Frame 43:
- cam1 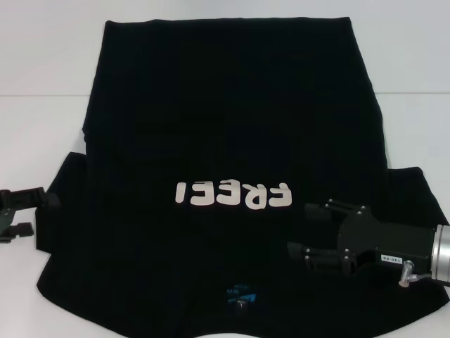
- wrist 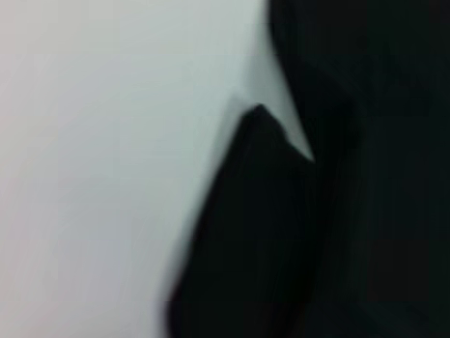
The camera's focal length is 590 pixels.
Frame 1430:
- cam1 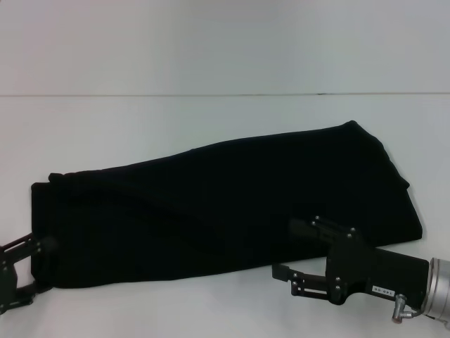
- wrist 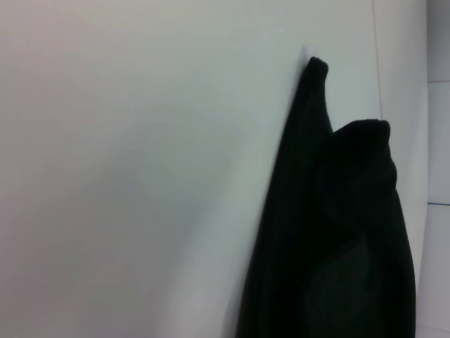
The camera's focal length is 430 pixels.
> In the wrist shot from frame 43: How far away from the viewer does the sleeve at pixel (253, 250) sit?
10.3 inches.
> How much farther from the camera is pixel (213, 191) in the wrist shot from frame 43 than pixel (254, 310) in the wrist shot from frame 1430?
2.4 inches.
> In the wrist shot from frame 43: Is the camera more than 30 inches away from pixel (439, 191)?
No.
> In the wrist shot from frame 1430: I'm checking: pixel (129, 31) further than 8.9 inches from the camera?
No.
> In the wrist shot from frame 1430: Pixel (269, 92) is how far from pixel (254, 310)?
4.0 inches.
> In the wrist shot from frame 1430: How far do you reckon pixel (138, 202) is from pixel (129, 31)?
1.9 inches.
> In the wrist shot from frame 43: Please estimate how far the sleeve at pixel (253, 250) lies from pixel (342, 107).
4.9 inches.
